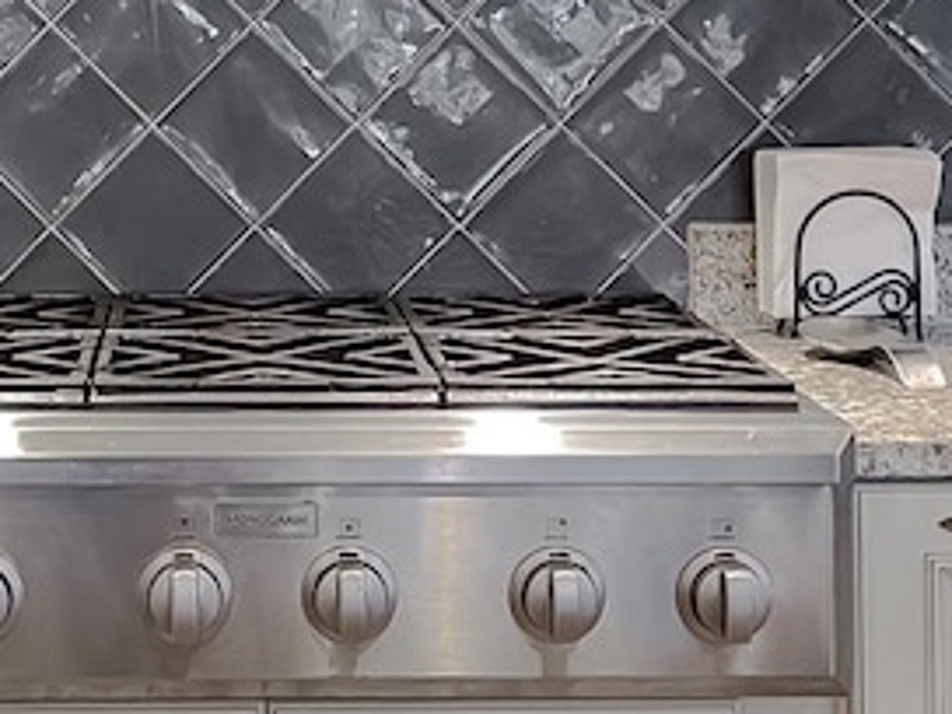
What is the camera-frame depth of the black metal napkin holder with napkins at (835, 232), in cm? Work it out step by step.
Opposite edges: (847, 148), (847, 331)
True span parallel to the image plane ≈ 19.4 cm
Span in pixels = 331 - 148 = 183 px
Focal length ≈ 2180 px
Depth = focal length * true span / span in pixels = 2180 * 19.4 / 183 = 231.1 cm
